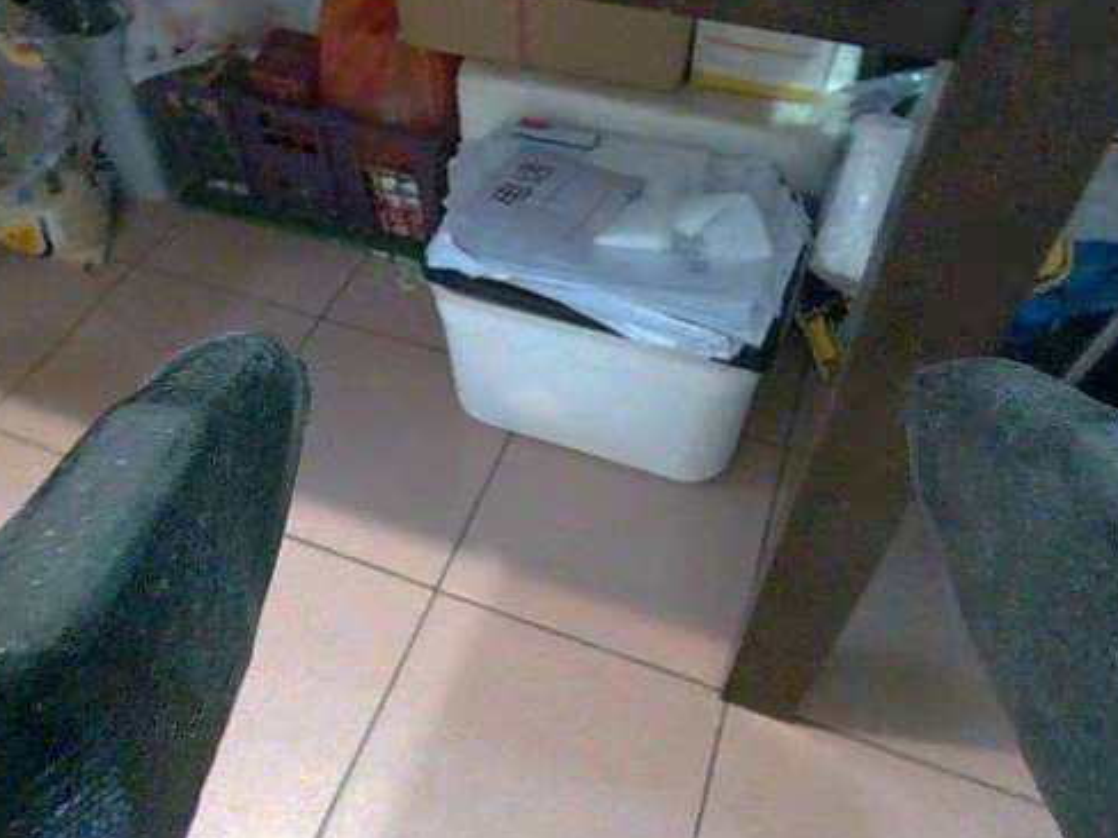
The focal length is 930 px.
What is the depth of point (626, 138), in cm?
89.3
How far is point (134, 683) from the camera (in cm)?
6.3
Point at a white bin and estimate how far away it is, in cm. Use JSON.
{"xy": [660, 410], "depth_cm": 85.5}
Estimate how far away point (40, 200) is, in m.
1.152
